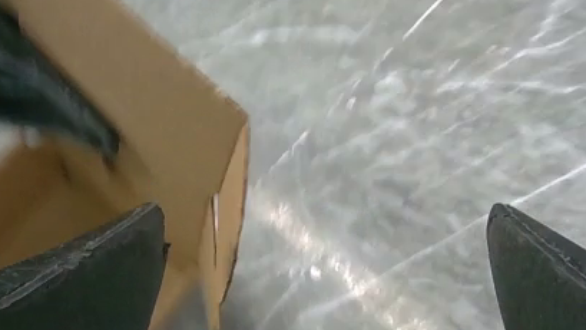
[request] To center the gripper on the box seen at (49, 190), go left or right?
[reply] left
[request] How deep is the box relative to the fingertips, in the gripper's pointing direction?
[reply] 0.103 meters
